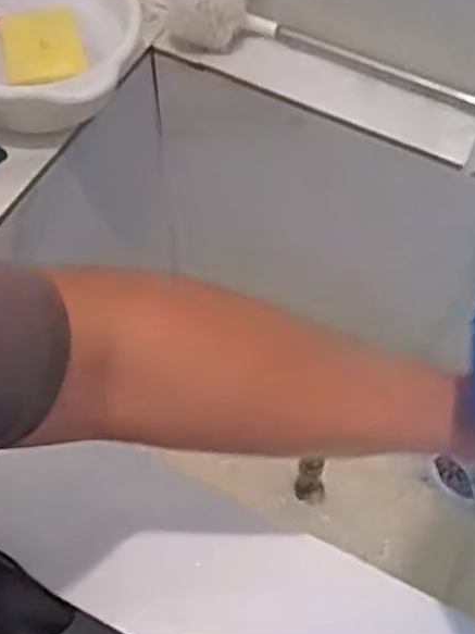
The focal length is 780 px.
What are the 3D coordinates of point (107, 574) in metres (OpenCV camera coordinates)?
(-0.095, 0.188, 0.552)

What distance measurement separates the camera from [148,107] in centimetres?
84.6

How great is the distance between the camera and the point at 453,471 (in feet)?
3.50

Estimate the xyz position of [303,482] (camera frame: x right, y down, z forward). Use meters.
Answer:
(0.085, 0.213, 0.992)

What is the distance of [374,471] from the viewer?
104.8cm

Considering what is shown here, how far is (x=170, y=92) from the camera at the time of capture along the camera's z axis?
0.84m

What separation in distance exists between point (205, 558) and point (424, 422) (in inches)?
8.46

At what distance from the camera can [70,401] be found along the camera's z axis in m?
0.40

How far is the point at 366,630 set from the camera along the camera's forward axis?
0.53 meters

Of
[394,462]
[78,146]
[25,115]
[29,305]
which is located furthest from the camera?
[394,462]

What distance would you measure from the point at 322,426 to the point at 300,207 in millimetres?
429

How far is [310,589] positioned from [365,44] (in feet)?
1.88

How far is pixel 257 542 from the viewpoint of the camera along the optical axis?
56.9cm

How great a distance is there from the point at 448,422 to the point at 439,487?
0.63 m

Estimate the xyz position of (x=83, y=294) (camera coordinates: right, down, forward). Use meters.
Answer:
(-0.077, -0.011, 0.387)

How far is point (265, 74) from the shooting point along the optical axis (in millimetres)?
837

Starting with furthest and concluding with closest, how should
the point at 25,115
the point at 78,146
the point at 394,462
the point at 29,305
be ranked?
the point at 394,462 → the point at 78,146 → the point at 25,115 → the point at 29,305

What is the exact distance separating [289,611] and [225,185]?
0.46m

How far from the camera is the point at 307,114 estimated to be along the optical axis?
2.691 feet

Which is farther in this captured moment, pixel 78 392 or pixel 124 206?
pixel 124 206

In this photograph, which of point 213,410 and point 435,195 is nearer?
point 213,410

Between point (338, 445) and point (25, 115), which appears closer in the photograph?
point (338, 445)

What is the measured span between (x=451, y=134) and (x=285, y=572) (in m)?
0.47
